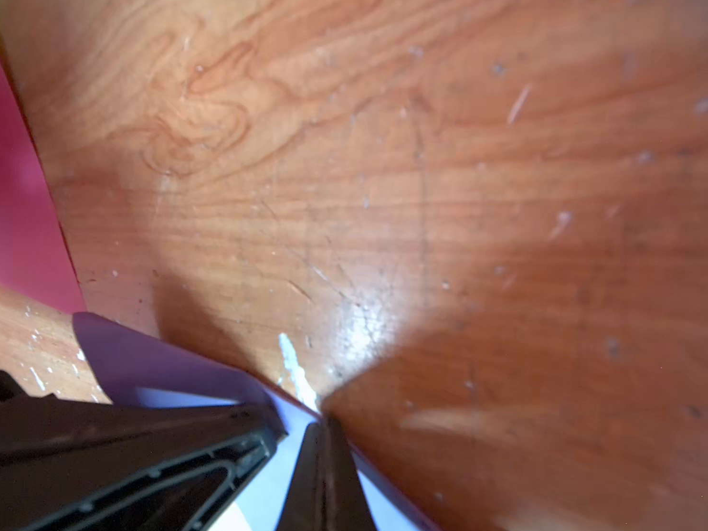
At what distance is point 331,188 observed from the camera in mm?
73

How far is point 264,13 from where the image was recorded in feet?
0.218

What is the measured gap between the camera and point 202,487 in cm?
9.3

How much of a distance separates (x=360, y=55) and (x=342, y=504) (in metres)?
0.083

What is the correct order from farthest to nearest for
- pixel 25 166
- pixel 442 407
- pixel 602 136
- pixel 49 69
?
pixel 25 166
pixel 49 69
pixel 442 407
pixel 602 136

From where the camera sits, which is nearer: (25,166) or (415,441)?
(415,441)

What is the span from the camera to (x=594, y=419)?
0.066m

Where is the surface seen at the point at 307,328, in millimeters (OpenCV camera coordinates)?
(-13, 16, 89)

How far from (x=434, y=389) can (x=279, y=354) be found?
4.6 cm

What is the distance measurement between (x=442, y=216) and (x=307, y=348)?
0.167 feet

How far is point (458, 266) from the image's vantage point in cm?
6.7

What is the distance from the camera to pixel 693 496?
0.209 ft

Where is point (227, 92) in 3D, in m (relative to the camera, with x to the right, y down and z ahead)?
(-0.032, -0.040, 0.076)

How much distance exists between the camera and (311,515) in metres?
0.063

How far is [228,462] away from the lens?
0.303 ft

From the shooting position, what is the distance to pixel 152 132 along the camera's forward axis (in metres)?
0.091

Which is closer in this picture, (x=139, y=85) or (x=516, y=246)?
(x=516, y=246)

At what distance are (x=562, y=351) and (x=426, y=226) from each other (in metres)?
0.033

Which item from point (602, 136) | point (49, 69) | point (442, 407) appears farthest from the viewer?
point (49, 69)

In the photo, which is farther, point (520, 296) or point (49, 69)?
point (49, 69)

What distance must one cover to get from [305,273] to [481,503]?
0.068 meters

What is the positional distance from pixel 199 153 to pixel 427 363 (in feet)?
0.259

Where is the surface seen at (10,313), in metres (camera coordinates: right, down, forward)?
(-0.232, 0.030, 0.195)
